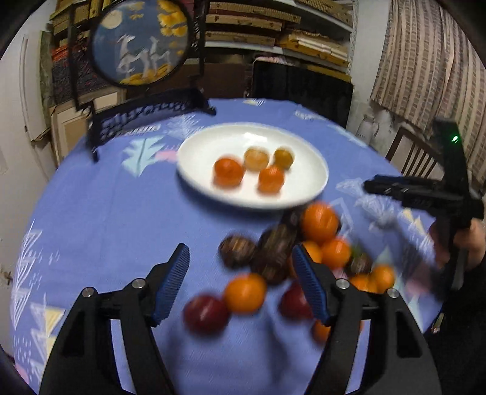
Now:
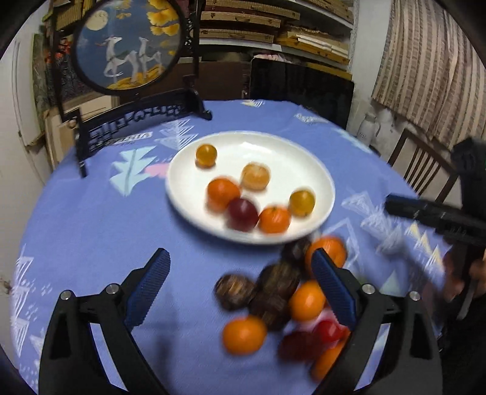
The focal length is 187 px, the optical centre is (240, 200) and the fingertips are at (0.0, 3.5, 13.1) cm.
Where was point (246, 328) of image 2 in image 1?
[246, 287]
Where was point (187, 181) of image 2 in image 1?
[195, 162]
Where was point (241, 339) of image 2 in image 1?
[242, 297]
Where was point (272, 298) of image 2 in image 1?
[272, 254]
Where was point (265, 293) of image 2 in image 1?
[265, 251]
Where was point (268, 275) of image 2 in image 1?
[267, 235]
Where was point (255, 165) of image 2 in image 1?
[255, 150]
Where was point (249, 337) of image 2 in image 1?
[249, 295]
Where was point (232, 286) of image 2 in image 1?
[235, 245]
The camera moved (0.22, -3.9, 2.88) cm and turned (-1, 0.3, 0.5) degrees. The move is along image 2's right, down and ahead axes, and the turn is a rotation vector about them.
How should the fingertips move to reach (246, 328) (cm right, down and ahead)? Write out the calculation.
Match in image 1: (246, 287)
Lens distortion: too large to triangulate
Estimated depth ≈ 12.6 cm
Right of the camera ≈ 0.5 cm
Down from the camera ≈ 10.5 cm
Offset = (right, down, depth) - fingertips = (0.5, 10.5, 12.6) - (0.0, 3.5, 13.1) = (0.5, 7.0, -0.5) cm
Would closing now pinch that exact spot? no
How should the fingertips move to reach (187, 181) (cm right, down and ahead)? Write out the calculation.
Match in image 1: (195, 162)
Lens distortion: small
With the camera's turn undone = (195, 162) rotated by (1, -0.3, -0.5) degrees = (193, 159)
Shift in y = 159 - 181 = -22 px
Pixels from centre = 159 - 200 = -41 px
Depth = (focal length · move down - pixels from centre · move ahead) / shift = (187 · (-3.9) - (-41) · 2.88) / (-22) = (-729.3 - (-118.08)) / (-22) = -611.22 / (-22) = 27.8 cm
Right of the camera ≈ -8.1 cm
Down from the camera ≈ -2.8 cm
Offset = (right, down, depth) - fingertips = (-8.1, -2.8, 27.8) - (0.0, 3.5, 13.1) = (-8.1, -6.3, 14.7) cm
Would closing now pinch that exact spot? no
